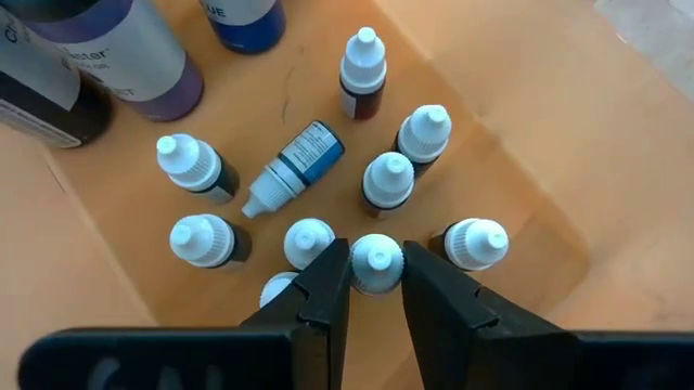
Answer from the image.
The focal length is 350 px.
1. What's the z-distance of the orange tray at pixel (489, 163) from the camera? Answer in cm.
16.1
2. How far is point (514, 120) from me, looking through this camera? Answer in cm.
16.7
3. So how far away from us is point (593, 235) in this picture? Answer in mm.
157
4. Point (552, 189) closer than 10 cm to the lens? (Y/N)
N
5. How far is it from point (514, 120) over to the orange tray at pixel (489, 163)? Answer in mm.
26
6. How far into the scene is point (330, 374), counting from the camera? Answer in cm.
5.6
